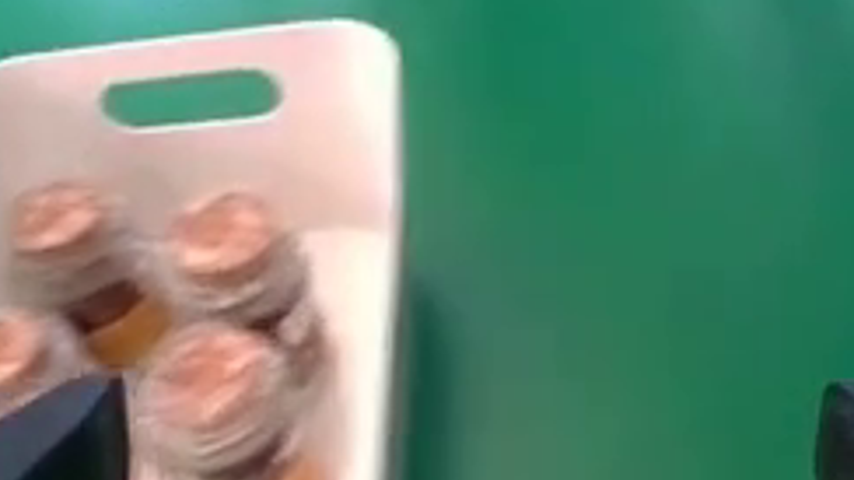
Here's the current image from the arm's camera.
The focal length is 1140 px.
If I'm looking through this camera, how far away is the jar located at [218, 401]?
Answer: 0.270 metres
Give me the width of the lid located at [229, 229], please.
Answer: 0.030 metres
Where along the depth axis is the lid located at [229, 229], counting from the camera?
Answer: 0.304 metres
